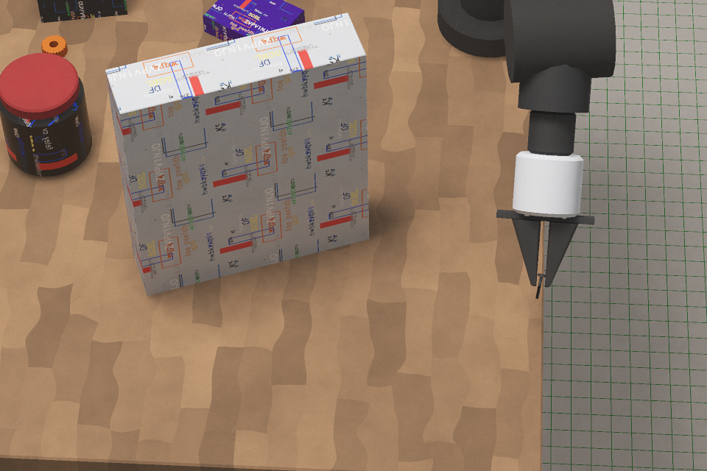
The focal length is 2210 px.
Measured from the camera, the gear at 54,45 is 237 cm away.
The depth of the spot at 102,174 is 226 cm.
Relative to the camera, the box at 244,151 sits at a depth of 204 cm.
From where the picture was taken, the spot at 479,4 is about 232 cm away.
Between the spot at 219,282 and the spot at 574,255, the one closer to the camera is the spot at 219,282.
